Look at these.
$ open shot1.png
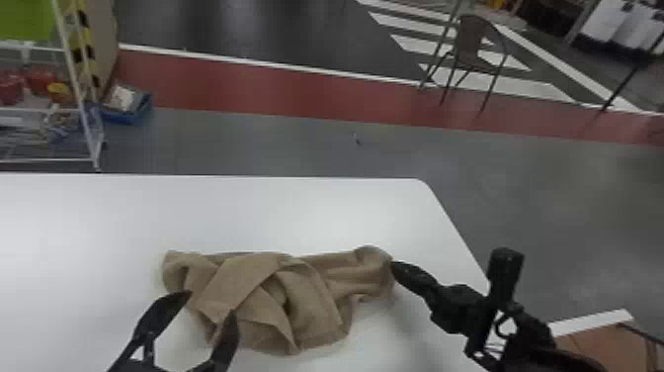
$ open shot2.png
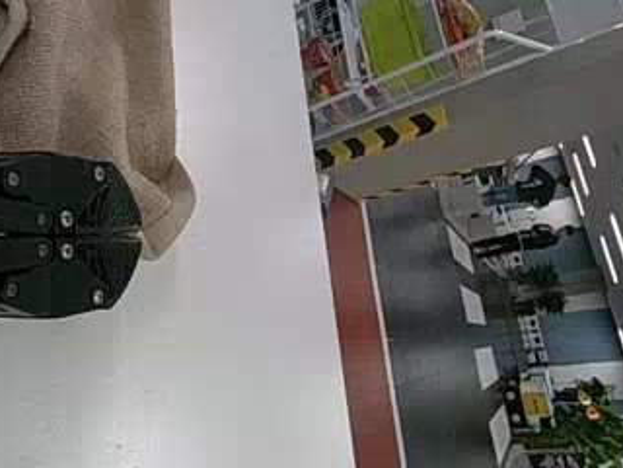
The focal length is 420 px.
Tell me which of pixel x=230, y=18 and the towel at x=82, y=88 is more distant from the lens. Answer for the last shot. pixel x=230, y=18
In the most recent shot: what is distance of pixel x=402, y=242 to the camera approximately 161.1 inches
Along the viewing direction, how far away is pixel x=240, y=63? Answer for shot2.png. approximately 16.7 inches
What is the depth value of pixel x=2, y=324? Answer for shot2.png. approximately 7.1 inches
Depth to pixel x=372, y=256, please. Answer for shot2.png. approximately 126.7 inches
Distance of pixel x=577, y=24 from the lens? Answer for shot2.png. approximately 59.7 inches
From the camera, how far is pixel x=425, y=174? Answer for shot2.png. approximately 109.7 inches
